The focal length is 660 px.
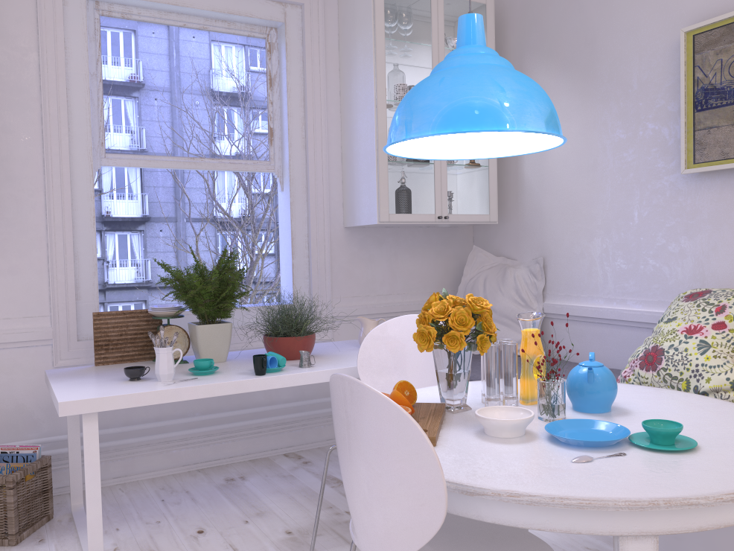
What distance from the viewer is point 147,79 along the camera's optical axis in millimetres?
3419

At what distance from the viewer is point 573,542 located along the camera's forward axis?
243 cm

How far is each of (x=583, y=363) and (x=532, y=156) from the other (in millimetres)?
2171

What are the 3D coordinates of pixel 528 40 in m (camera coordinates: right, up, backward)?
(0.92, 1.34, -3.79)

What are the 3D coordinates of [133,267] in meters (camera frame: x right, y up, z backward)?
(-2.28, 0.08, -6.46)

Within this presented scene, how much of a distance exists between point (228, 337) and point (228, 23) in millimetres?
1796

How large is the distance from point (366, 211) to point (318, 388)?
3.44ft

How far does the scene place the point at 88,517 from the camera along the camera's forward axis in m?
2.27

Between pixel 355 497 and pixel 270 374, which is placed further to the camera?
pixel 270 374

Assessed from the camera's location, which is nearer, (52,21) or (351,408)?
(351,408)

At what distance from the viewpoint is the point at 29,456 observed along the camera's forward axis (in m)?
2.72

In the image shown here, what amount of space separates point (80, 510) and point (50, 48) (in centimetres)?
209

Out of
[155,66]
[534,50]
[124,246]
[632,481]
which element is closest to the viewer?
[632,481]

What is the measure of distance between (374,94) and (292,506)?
6.80 ft

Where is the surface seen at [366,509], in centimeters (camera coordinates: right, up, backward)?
(0, -47, -133)

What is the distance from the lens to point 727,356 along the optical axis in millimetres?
2381

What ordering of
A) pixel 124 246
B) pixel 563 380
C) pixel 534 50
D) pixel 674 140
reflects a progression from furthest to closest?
pixel 124 246 → pixel 534 50 → pixel 674 140 → pixel 563 380

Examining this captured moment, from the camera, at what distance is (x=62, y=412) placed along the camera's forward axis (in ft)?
7.19

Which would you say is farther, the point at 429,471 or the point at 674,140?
the point at 674,140

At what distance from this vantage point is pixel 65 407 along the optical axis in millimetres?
2192

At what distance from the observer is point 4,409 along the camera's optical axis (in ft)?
9.84

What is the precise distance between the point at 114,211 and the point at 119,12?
3.33 metres

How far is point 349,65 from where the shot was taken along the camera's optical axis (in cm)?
369
